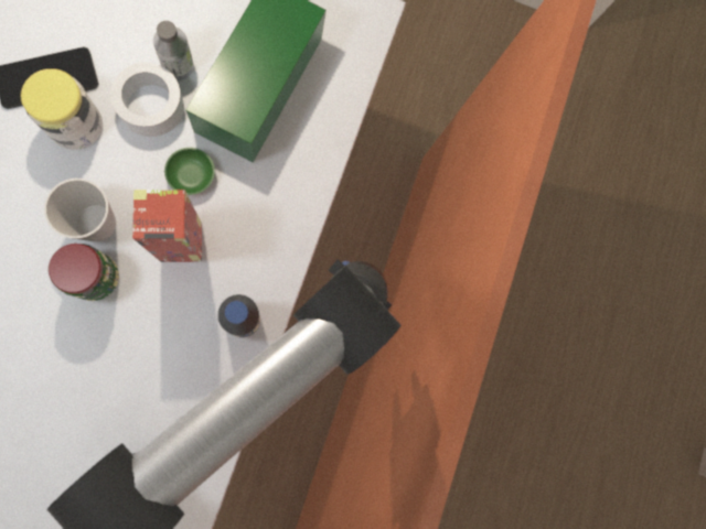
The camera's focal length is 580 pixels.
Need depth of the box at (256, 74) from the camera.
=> 91 centimetres
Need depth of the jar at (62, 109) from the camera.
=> 84 centimetres
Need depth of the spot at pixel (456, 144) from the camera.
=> 128 centimetres
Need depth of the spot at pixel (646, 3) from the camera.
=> 192 centimetres
